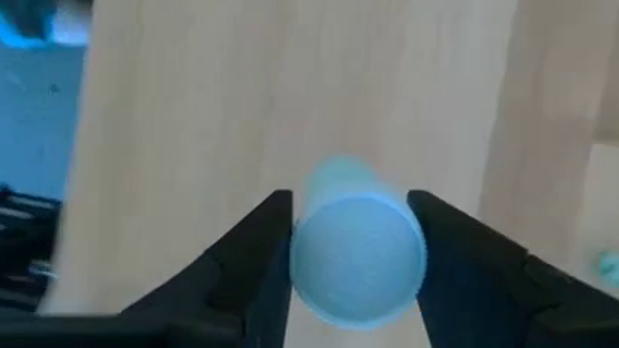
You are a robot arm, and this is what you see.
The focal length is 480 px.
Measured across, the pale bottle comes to 2.3 cm.
